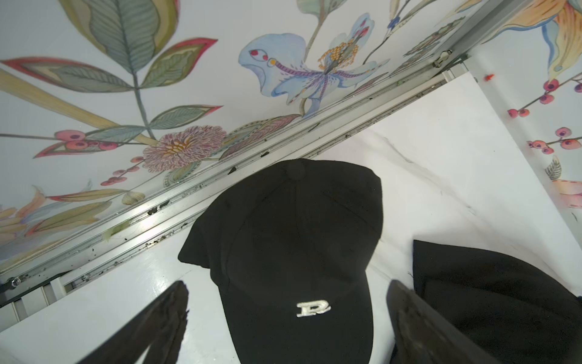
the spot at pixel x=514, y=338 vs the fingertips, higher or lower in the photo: lower
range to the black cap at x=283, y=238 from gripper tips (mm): 60
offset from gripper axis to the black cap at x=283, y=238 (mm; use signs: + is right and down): [-4, 20]
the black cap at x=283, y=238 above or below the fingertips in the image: above
